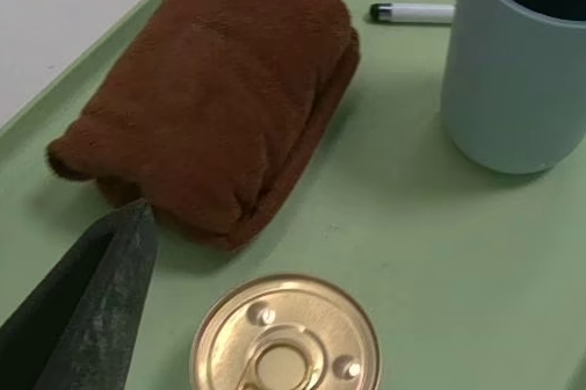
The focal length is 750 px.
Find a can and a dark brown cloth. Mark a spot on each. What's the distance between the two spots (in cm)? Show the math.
Can: at (287, 359), depth ~ 26.1 cm
Dark brown cloth: at (194, 136), depth ~ 27.1 cm
Difference across the image ~ 8.7 cm
Depth difference = 27.1 - 26.1 = 1.0 cm
Total distance = sqrt(difference across the image**2 + depth difference**2) = sqrt(8.7**2 + 1.0**2) = 8.8 cm
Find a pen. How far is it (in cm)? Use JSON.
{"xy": [390, 14], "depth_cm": 36.8}
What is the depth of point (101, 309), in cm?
9.6
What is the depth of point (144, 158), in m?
0.268
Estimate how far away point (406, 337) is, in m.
0.301
